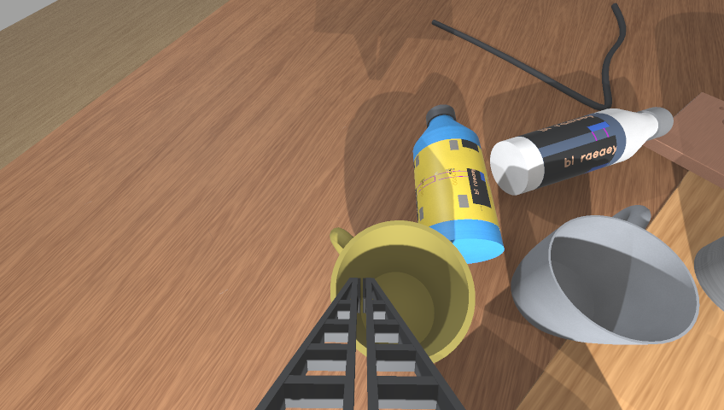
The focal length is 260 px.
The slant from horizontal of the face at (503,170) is 90°.
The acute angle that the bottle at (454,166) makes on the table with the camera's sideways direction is 88°.
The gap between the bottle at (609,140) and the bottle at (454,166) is 16 millimetres.
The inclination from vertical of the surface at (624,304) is 6°.
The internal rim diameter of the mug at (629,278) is 70 millimetres.
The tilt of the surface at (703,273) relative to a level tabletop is 81°.
